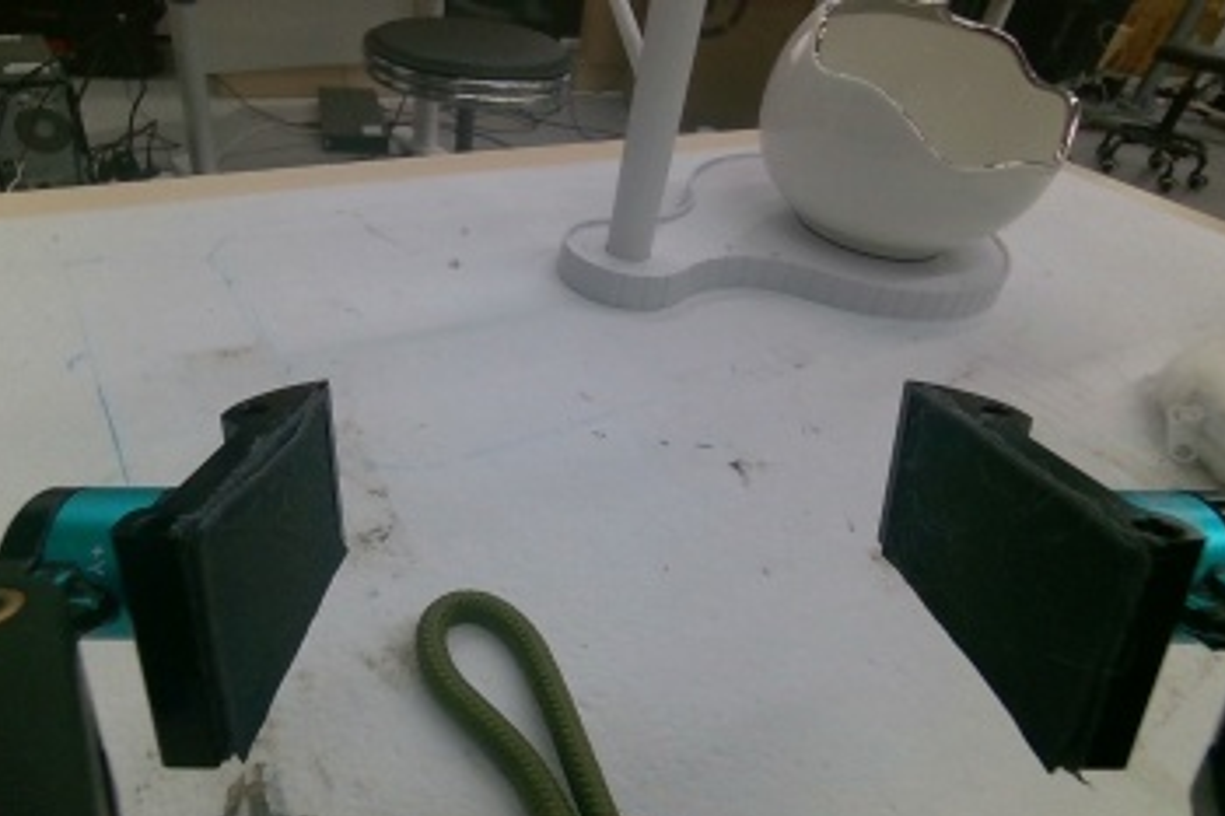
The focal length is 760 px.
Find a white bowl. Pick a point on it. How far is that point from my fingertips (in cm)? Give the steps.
Where the fingertips would meet: at (611, 470), depth ≈ 11.4 cm
White bowl: at (862, 173), depth ≈ 32.3 cm
Forward = object depth - fingertip depth = 32.3 - 11.4 = 20.9 cm
Right of the fingertips ≈ 12.5 cm
Down from the fingertips ≈ -11.3 cm
Distance = √(forward² + right² + down²) = √(20.9² + 12.5² + (-11.3)²) = 26.8 cm
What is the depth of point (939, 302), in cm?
34.8
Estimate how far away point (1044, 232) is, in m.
0.472
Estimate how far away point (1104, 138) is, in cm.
328.6
